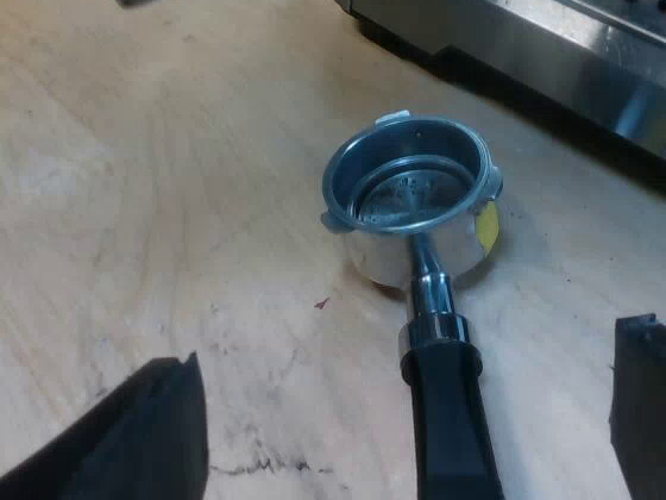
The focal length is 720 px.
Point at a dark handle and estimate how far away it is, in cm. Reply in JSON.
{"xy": [453, 443], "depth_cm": 20.3}
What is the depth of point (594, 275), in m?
0.264
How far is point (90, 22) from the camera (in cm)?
40.6
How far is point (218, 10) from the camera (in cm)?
40.0
